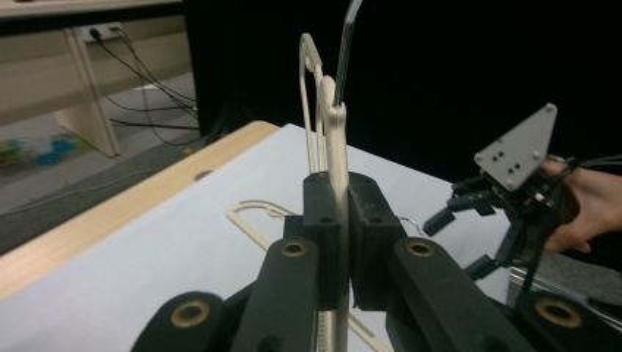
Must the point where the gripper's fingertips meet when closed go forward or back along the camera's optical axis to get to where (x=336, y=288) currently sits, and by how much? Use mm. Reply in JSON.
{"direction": "back", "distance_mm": 30}

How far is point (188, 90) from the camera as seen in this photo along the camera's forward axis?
1981 mm

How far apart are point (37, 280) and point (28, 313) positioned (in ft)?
0.15

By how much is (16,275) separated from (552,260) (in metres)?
1.61

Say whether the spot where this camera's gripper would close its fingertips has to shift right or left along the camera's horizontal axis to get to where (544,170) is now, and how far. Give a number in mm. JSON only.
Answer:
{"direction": "right", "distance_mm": 215}

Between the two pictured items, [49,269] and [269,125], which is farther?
[269,125]

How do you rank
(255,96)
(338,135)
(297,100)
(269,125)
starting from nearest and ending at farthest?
(338,135)
(269,125)
(297,100)
(255,96)

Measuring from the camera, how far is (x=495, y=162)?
1.028 ft

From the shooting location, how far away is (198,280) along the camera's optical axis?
1.318ft

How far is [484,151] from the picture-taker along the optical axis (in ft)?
1.06

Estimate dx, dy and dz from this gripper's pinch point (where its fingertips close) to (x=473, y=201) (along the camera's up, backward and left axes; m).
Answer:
(-0.022, -0.248, -0.175)

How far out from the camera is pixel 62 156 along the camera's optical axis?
5.415ft

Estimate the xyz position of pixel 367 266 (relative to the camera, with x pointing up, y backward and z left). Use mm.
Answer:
(-22, -79, -14)

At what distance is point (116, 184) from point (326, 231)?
1717mm

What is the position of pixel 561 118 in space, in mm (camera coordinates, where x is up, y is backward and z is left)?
(156, -851, -674)

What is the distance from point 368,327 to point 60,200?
157.8 centimetres

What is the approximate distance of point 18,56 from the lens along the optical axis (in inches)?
46.65

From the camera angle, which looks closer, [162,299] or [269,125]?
[162,299]

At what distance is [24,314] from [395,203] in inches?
20.41

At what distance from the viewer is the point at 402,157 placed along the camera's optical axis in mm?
1162

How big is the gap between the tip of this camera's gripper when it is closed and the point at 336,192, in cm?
1.4

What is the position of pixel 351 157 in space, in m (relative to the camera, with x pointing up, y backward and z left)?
(0.038, -0.660, -0.083)

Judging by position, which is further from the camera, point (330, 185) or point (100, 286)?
point (100, 286)

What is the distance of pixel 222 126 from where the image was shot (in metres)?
1.57

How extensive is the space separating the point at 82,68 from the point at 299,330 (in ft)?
5.62

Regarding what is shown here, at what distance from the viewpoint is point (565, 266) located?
1257 mm

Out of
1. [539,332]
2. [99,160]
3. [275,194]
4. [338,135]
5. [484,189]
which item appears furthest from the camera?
[99,160]
